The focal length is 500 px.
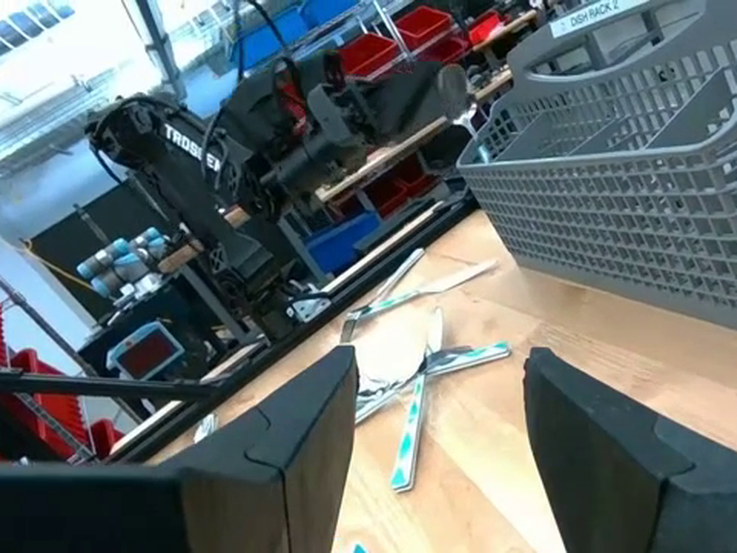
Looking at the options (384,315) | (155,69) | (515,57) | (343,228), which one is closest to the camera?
(515,57)

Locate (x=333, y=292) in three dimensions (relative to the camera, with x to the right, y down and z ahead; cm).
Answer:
(-5.5, 2.6, 81.2)

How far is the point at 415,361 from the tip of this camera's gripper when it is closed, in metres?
0.40

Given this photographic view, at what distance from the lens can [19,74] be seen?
3.93 metres

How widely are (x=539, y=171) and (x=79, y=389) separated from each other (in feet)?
2.17

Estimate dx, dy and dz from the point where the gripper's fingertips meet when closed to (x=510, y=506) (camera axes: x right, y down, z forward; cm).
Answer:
(6.8, 11.6, 17.9)

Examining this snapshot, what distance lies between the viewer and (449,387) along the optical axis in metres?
0.43

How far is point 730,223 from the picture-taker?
25.0 centimetres

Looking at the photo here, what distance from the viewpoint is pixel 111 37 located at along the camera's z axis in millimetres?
4075

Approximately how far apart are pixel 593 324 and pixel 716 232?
0.14 meters

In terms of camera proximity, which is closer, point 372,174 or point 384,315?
point 384,315

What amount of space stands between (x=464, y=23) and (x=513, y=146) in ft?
12.09

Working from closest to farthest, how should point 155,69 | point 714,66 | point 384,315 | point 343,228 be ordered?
point 714,66, point 384,315, point 343,228, point 155,69

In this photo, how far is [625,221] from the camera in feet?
1.08

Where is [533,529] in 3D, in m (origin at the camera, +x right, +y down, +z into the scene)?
(0.091, 0.139, 0.266)

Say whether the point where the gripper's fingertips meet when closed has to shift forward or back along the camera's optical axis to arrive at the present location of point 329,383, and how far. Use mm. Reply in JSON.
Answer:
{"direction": "back", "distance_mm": 24}

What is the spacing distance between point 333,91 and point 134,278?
2752mm

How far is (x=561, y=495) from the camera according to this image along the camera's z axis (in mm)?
85

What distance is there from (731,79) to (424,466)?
0.32 metres

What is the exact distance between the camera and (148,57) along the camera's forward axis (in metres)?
4.24

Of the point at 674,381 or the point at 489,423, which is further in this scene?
the point at 489,423

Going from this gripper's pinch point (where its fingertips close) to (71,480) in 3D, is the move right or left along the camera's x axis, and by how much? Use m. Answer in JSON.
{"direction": "left", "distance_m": 0.037}

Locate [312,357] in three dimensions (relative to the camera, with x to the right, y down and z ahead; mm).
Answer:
(-76, 110, 684)

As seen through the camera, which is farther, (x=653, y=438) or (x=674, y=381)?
(x=674, y=381)

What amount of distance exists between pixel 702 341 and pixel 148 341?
2753 millimetres

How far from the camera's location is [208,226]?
2.244ft

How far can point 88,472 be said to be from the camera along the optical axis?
3.6cm
